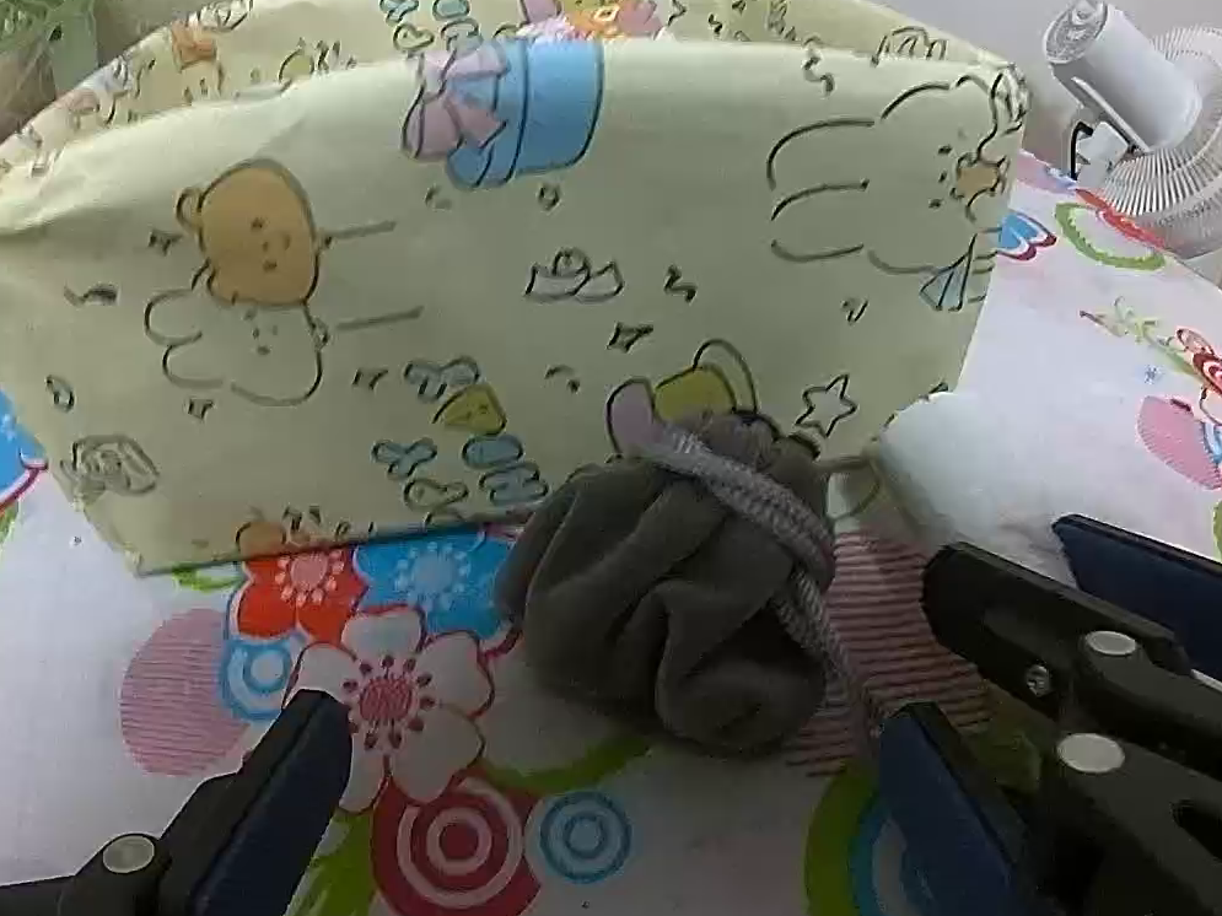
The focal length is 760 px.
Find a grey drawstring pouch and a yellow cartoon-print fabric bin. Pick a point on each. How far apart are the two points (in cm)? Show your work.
Grey drawstring pouch: pixel (635, 588), depth ≈ 11.4 cm
Yellow cartoon-print fabric bin: pixel (348, 256), depth ≈ 10.1 cm
Offset across the image ≈ 6.4 cm
Depth offset = 11.4 - 10.1 = 1.3 cm
Straight-line distance = sqrt(offset across the image^2 + depth offset^2) = sqrt(6.4^2 + 1.3^2) = 6.5 cm
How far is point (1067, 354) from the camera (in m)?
0.211
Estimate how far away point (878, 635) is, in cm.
14.2
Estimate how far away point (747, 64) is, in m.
0.095
